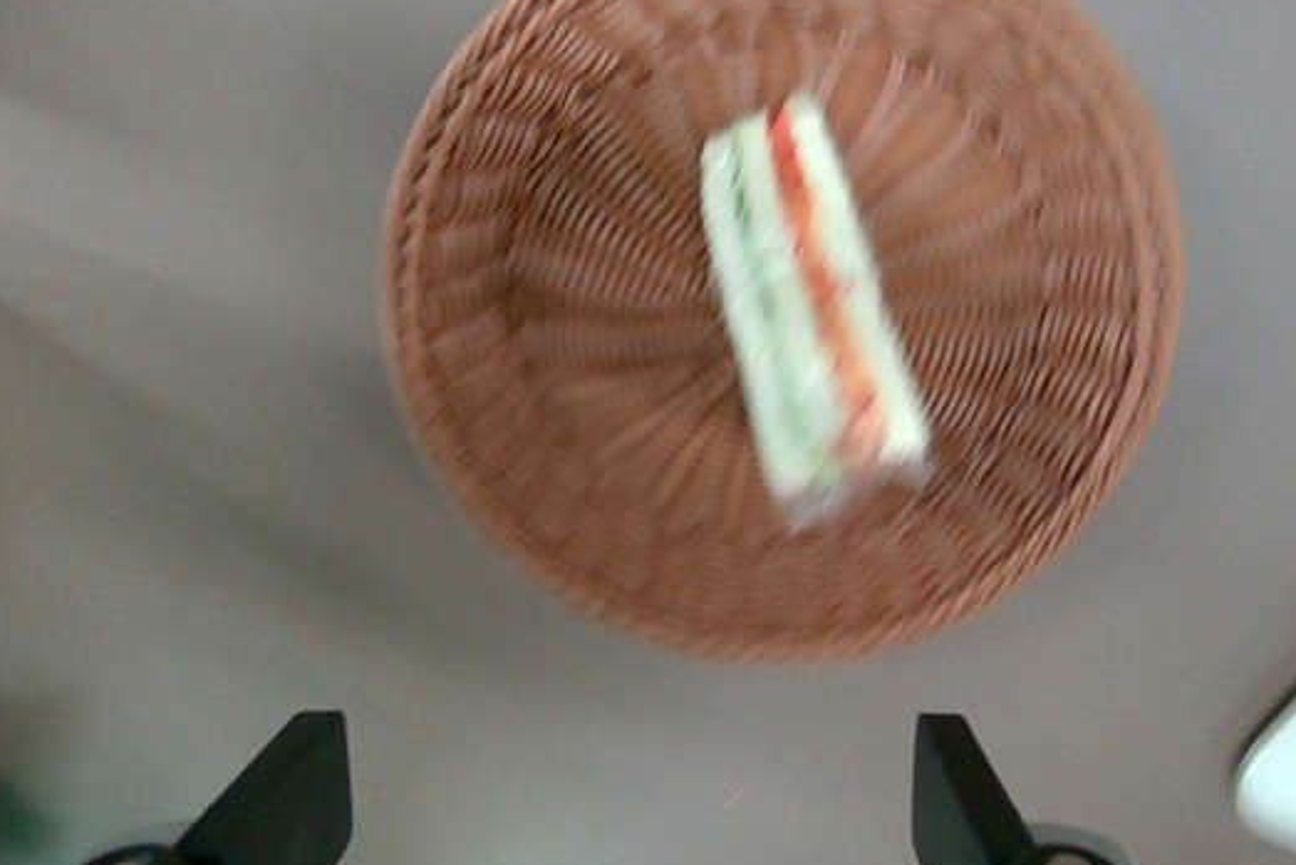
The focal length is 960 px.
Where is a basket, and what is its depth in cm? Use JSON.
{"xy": [563, 363], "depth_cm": 41.4}
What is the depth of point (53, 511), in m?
0.482
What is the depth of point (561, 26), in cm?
33.7
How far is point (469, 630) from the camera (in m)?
0.489
